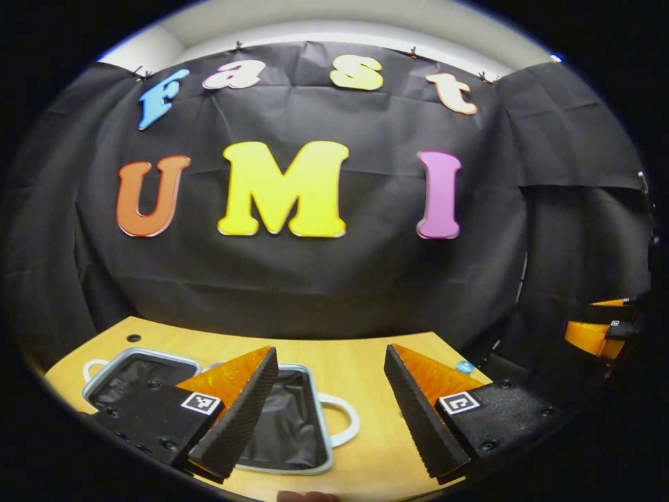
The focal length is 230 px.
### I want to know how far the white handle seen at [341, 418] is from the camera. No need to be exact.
29 centimeters.

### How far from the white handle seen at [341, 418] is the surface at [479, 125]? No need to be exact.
105 centimeters.

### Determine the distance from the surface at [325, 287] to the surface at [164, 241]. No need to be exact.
50 centimeters.

